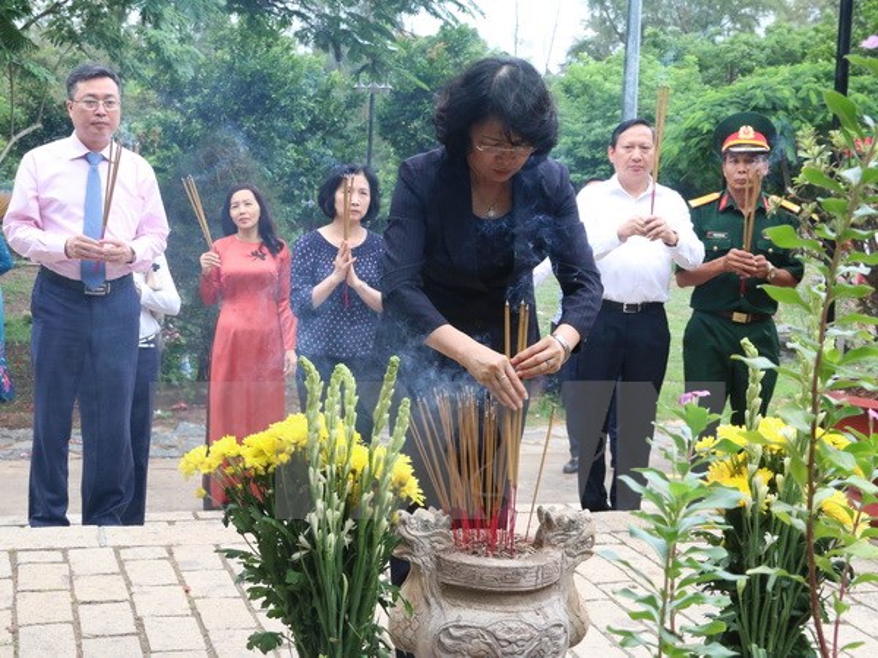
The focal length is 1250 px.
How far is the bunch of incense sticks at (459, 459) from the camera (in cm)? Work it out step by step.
Edges: (474, 386), (465, 548)
Real size ≈ 36.1 cm
Apparent size = √((474 - 465)² + (548 - 386)²) = 162 px
Depth = focal length × real size / apparent size = 1250 × 36.1 / 162 = 278.5 cm
